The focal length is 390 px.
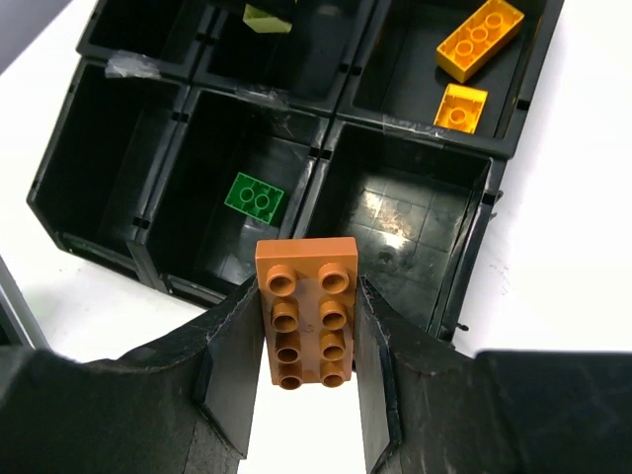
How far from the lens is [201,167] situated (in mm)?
333

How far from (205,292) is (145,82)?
183 millimetres

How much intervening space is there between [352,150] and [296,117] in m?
0.049

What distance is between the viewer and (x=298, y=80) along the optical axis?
0.366 m

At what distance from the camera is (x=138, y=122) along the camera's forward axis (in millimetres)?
402

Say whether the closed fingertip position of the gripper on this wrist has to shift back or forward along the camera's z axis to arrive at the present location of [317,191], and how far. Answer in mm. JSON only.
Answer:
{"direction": "forward", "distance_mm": 119}

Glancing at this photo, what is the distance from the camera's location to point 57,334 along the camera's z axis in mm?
400

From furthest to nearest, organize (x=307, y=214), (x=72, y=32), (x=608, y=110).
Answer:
(x=72, y=32) → (x=608, y=110) → (x=307, y=214)

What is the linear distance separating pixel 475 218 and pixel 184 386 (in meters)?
0.220

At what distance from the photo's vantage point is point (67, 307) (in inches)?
15.79

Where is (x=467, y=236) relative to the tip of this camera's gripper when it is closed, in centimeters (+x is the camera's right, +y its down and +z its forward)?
(9.6, -1.7, 9.5)

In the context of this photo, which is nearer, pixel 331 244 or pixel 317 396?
pixel 331 244

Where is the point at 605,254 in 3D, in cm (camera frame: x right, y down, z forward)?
(21.3, 1.5, 29.0)

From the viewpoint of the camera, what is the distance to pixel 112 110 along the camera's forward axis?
368 millimetres

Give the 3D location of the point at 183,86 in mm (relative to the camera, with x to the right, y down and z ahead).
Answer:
(-111, -117, 304)

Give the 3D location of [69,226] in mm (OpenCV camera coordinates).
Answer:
(-243, -8, 367)

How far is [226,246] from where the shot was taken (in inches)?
14.29

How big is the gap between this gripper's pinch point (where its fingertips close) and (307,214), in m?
0.123

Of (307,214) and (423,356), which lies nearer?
(423,356)

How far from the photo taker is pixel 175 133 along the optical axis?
302mm

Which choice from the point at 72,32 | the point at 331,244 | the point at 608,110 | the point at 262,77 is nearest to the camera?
the point at 331,244

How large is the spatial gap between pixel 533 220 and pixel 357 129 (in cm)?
15.9

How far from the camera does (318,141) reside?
27.3 centimetres

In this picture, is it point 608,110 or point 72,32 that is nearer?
point 608,110

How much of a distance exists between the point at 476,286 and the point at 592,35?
226mm

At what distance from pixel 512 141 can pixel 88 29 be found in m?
0.350

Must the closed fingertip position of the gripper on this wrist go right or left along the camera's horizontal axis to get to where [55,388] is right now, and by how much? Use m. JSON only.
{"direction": "left", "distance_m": 0.020}
